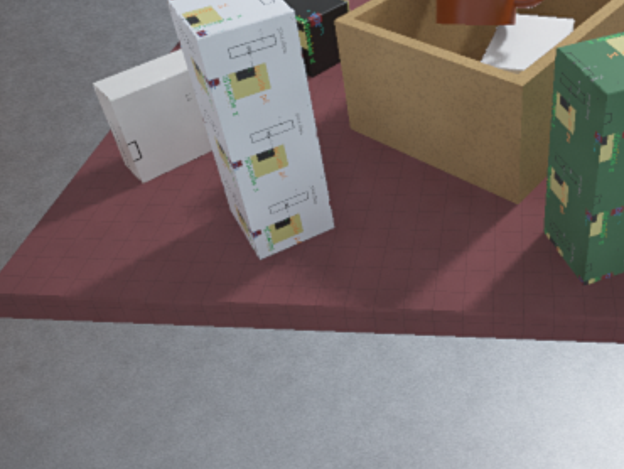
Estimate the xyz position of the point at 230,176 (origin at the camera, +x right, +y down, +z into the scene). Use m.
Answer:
(-0.061, -0.046, 0.555)

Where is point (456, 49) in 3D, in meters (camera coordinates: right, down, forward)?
(0.159, -0.206, 0.752)

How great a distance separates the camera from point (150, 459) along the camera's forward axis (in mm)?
1481

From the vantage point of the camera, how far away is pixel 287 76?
1.616 feet

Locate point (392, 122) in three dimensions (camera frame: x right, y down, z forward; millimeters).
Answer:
(74, -105, 645)

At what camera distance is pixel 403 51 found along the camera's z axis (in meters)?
0.576

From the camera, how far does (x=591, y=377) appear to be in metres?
1.412

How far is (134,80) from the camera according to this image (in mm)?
645

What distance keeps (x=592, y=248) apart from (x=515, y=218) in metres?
0.098

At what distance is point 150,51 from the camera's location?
2.761m

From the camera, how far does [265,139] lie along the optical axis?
1.696 feet

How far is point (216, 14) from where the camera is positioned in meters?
0.474

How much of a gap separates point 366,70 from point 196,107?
0.164 m

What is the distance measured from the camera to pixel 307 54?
2.509ft
